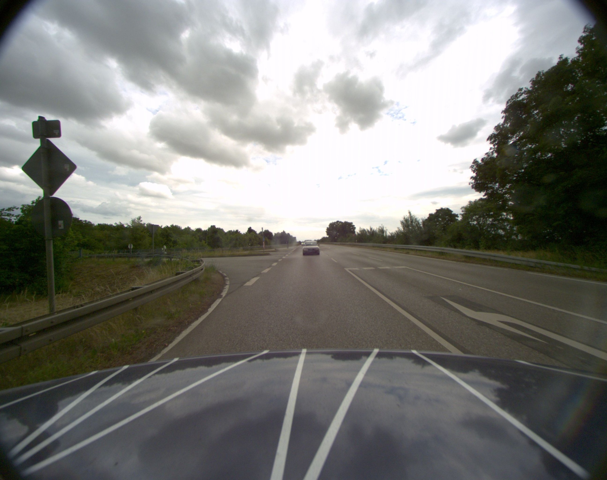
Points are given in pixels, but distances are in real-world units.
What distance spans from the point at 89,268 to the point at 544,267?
24.3 m

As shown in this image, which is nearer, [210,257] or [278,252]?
[210,257]

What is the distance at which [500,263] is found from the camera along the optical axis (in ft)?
34.0

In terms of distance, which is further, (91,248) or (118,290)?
(91,248)

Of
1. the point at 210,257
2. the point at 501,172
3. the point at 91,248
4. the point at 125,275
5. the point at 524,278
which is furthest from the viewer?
the point at 91,248

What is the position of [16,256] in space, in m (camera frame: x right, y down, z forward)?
(-16.42, 0.78, 12.17)

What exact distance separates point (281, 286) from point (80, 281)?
1363 centimetres

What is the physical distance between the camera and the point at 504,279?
7753 mm

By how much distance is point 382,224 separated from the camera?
33419 mm

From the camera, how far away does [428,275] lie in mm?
8918

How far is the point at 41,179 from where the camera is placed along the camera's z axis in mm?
2965

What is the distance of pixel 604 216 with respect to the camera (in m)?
10.0

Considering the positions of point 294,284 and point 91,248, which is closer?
point 294,284

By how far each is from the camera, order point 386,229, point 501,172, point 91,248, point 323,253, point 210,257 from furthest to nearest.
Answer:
point 91,248
point 386,229
point 323,253
point 210,257
point 501,172

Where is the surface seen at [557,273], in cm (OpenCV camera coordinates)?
(938, 116, 791)

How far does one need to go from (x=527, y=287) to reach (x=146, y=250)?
155 ft

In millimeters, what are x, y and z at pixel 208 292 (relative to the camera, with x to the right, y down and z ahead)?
(-2927, 1533, 6485)

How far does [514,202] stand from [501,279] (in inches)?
238

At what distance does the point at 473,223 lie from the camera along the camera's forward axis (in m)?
40.0

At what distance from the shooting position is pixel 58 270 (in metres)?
13.6

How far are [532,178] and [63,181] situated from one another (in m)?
17.2

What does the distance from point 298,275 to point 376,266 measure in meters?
4.89

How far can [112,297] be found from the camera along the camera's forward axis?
994cm
